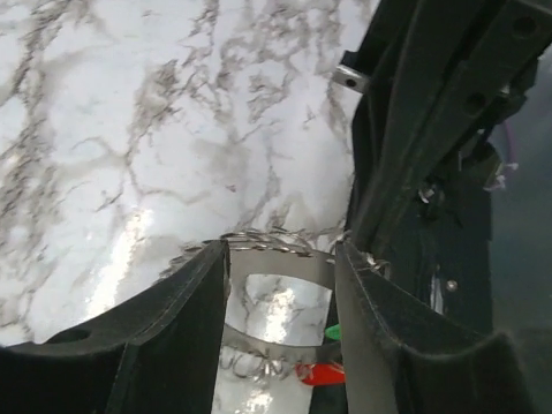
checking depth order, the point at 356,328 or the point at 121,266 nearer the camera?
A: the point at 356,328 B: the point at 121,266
A
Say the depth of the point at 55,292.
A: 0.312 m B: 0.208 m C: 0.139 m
A
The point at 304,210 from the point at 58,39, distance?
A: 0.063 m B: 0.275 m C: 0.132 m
B
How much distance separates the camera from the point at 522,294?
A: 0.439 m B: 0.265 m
A
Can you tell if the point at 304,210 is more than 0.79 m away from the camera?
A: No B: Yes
A
